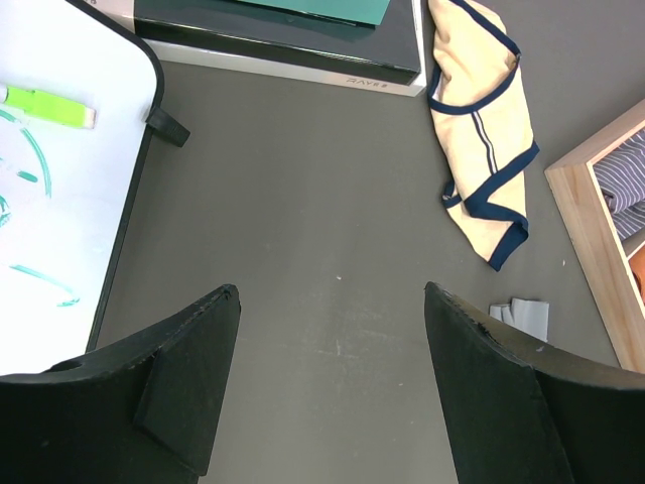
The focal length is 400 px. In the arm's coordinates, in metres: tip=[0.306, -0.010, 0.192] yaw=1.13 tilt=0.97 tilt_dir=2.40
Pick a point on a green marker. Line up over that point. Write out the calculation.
Green marker: pixel (41, 105)
Spot straight below the gripper: (247, 275)
Offset right in the picture ≈ -0.120 m
Offset up in the picture ≈ 0.094 m
Picture right, in the arm's axes = (cos(yaw), sin(yaw)) = (cos(1.13), sin(1.13)) = (0.427, 0.904)
Picture up, in the arm's axes = (-sin(yaw), cos(yaw)) = (-0.904, 0.427)
Move = offset right × picture right + offset up × picture up = -0.120 × (0.427, 0.904) + 0.094 × (-0.904, 0.427) = (-0.136, -0.068) m
Goal = tip + move = (0.306, -0.010) + (-0.136, -0.068) = (0.170, -0.078) m
Length of the move = √((-0.136)² + (-0.068)²) = 0.152 m
Lined up before moving (within 0.02 m)? 0.152 ≥ 0.02, so no
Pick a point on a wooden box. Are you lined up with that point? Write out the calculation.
Wooden box: pixel (603, 256)
Spot straight below the gripper: (247, 275)
Offset right in the picture ≈ 0.375 m
Offset up in the picture ≈ 0.013 m
Picture right, in the arm's axes = (cos(yaw), sin(yaw)) = (cos(1.13), sin(1.13)) = (0.427, 0.904)
Picture up, in the arm's axes = (-sin(yaw), cos(yaw)) = (-0.904, 0.427)
Move = offset right × picture right + offset up × picture up = 0.375 × (0.427, 0.904) + 0.013 × (-0.904, 0.427) = (0.148, 0.345) m
Goal = tip + move = (0.306, -0.010) + (0.148, 0.345) = (0.454, 0.335) m
Length of the move = √(0.148² + 0.345²) = 0.375 m
Lined up (within 0.02 m)? 0.375 ≥ 0.02, so no
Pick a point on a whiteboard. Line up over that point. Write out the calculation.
Whiteboard: pixel (61, 209)
Spot straight below the gripper: (247, 275)
Offset right in the picture ≈ -0.116 m
Offset up in the picture ≈ 0.042 m
Picture right, in the arm's axes = (cos(yaw), sin(yaw)) = (cos(1.13), sin(1.13)) = (0.427, 0.904)
Picture up, in the arm's axes = (-sin(yaw), cos(yaw)) = (-0.904, 0.427)
Move = offset right × picture right + offset up × picture up = -0.116 × (0.427, 0.904) + 0.042 × (-0.904, 0.427) = (-0.087, -0.087) m
Goal = tip + move = (0.306, -0.010) + (-0.087, -0.087) = (0.219, -0.097) m
Length of the move = √((-0.087)² + (-0.087)²) = 0.123 m
Lined up before moving (within 0.02 m)? 0.123 ≥ 0.02, so no
